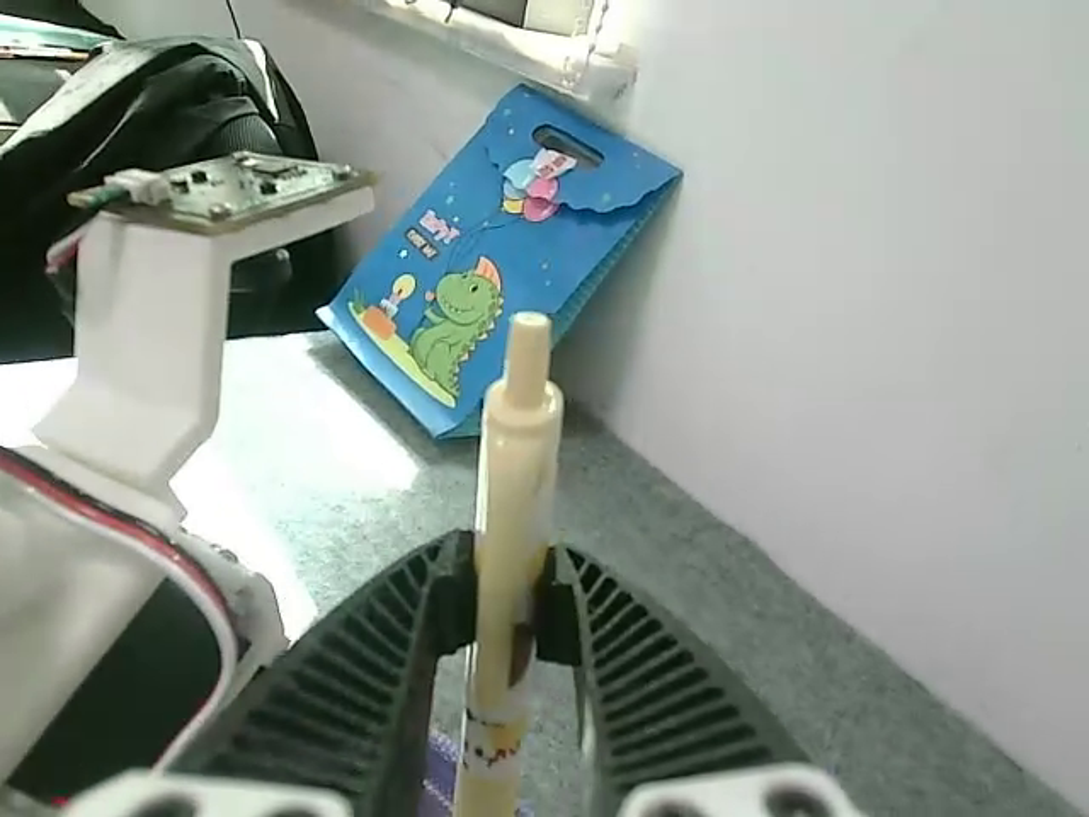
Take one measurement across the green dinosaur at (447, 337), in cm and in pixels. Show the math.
True size ≈ 10.2 cm
Opposite edges: (428, 375), (485, 267)
Size in the image = √((485 - 428)² + (375 - 267)²) = 122 px
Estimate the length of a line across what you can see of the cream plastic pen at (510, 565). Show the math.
True size ≈ 1.1 cm
Opposite edges: (473, 562), (541, 568)
Size in the image = √((541 - 473)² + (568 - 562)²) = 68 px
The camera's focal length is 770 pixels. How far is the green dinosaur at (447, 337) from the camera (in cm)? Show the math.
Depth = focal length · true size / size in the image = 770 · 10.2 / 122 = 64.4 cm
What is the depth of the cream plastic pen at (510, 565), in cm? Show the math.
Depth = focal length · true size / size in the image = 770 · 1.1 / 68 = 12.5 cm
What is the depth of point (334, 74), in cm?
89.2
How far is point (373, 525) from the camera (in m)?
0.479
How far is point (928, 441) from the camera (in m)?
0.465
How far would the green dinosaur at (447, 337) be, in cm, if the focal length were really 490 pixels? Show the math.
Depth = focal length · true size / size in the image = 490 · 10.2 / 122 = 41.0 cm
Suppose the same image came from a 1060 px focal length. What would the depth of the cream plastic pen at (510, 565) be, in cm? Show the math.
Depth = focal length · true size / size in the image = 1060 · 1.1 / 68 = 17.1 cm
